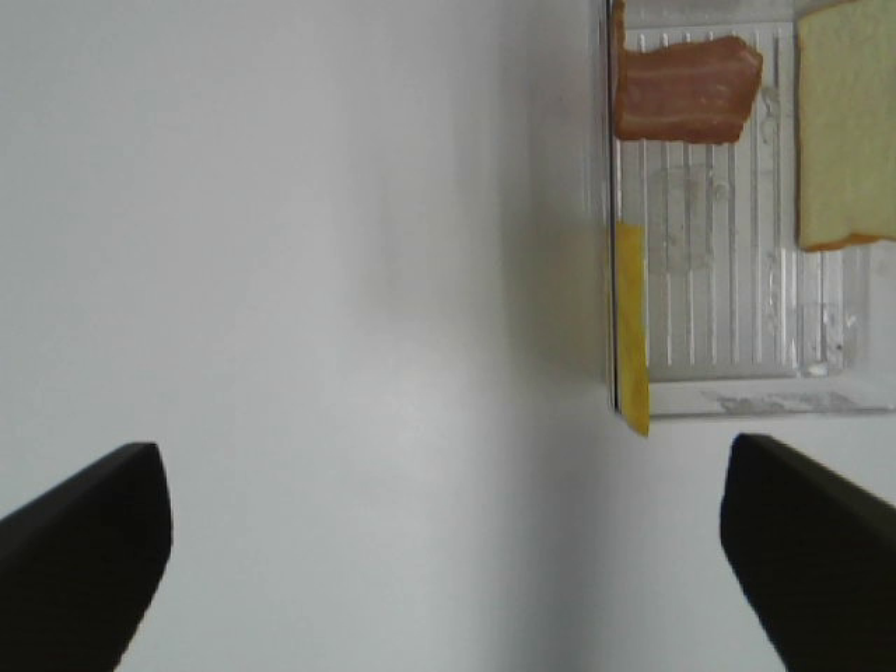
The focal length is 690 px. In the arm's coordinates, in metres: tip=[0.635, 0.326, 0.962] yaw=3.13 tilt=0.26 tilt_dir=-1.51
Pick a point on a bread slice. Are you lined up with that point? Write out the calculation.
Bread slice: at (847, 41)
Going straight down, the gripper lands at: (444, 318)
Gap right in the picture ≈ 0.172 m
Gap up in the picture ≈ 0.130 m
Picture right, in the arm's axes = (cos(yaw), sin(yaw)) = (cos(3.13), sin(3.13)) = (-1.000, 0.012)
Picture up, in the arm's axes = (-sin(yaw), cos(yaw)) = (-0.012, -1.000)
Move = gap right × picture right + gap up × picture up = 0.172 × (-1.000, 0.012) + 0.130 × (-0.012, -1.000) = (-0.174, -0.128) m
New position = tip + move = (0.635, 0.326) + (-0.174, -0.128) = (0.461, 0.198) m
Distance to move = √((-0.174)² + (-0.128)²) = 0.216 m
Lined up (within 0.02 m)? 0.216 ≥ 0.02, so no
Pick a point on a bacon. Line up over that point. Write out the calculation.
Bacon: at (689, 91)
Going straight down, the gripper lands at: (444, 318)
Gap right in the picture ≈ 0.115 m
Gap up in the picture ≈ 0.113 m
Picture right, in the arm's axes = (cos(yaw), sin(yaw)) = (cos(3.13), sin(3.13)) = (-1.000, 0.012)
Picture up, in the arm's axes = (-sin(yaw), cos(yaw)) = (-0.012, -1.000)
Move = gap right × picture right + gap up × picture up = 0.115 × (-1.000, 0.012) + 0.113 × (-0.012, -1.000) = (-0.116, -0.112) m
New position = tip + move = (0.635, 0.326) + (-0.116, -0.112) = (0.519, 0.214) m
Distance to move = √((-0.116)² + (-0.112)²) = 0.161 m
Lined up to begin with (within 0.02 m)? 0.161 ≥ 0.02, so no
